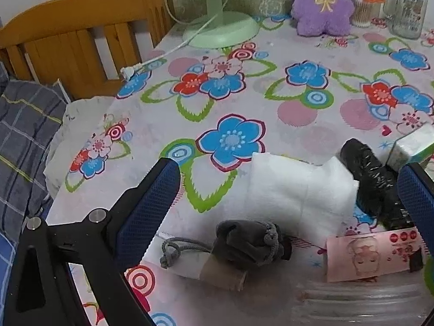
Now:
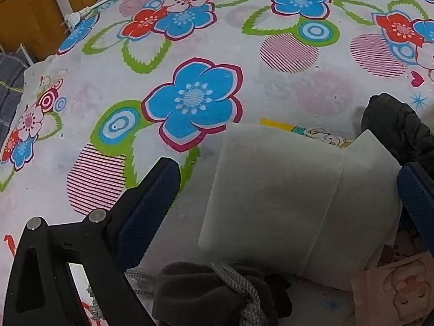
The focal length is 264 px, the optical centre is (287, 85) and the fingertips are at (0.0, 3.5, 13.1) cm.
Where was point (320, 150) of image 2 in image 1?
[308, 165]
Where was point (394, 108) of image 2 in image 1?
[357, 147]
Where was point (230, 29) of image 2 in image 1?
[256, 94]
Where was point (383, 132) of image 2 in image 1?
[349, 161]
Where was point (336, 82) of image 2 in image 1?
[327, 133]
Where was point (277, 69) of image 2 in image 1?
[288, 124]
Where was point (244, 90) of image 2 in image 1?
[266, 137]
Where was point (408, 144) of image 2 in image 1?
[361, 168]
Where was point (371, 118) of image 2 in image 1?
[344, 153]
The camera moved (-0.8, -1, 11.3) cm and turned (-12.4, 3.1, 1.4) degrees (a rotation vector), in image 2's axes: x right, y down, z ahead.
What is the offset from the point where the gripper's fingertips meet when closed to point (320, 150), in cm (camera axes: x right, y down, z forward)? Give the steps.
In image 1: (308, 165)
Lens distortion: small
With the camera's turn undone = (308, 165) rotated by (12.4, -3.1, -1.4) degrees = (294, 105)
Parallax in y = 105 - 150 = -45 px
Pixels from centre = 105 - 85 = 20 px
Depth = (focal length * move down - pixels from centre * move ahead) / parallax = (264 * (-1) - 20 * 11.3) / (-45) = (-264 - 226) / (-45) = -490 / (-45) = 10.9 cm
Right of the camera = (x - centre x) * depth / focal length = (320 - 287) * 10.9 / 264 = 1.4 cm
Down from the camera = (y - centre y) * depth / focal length = (150 - 85) * 10.9 / 264 = 2.7 cm
Offset = (right, down, depth) - fingertips = (1.4, 2.7, 10.9) - (0.0, 3.5, 13.1) = (1.4, -0.8, -2.2) cm
Between the fingers? maybe
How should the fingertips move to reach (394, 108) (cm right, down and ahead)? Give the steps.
In image 1: (357, 147)
Lens distortion: small
With the camera's turn undone = (357, 147) rotated by (12.4, -3.1, -1.4) degrees = (341, 87)
Parallax in x = 341 - 394 = -53 px
Pixels from centre = 341 - 287 = 54 px
Depth = (focal length * move right - pixels from centre * move ahead) / parallax = (264 * (-0.8) - 54 * 11.3) / (-53) = (-211.2 - 610.2) / (-53) = -821.4 / (-53) = 15.5 cm
Right of the camera: about 6.7 cm
Down from the camera: about 1.5 cm
Offset = (right, down, depth) - fingertips = (6.7, 1.5, 15.5) - (0.0, 3.5, 13.1) = (6.7, -2.0, 2.4) cm
Between the fingers? no
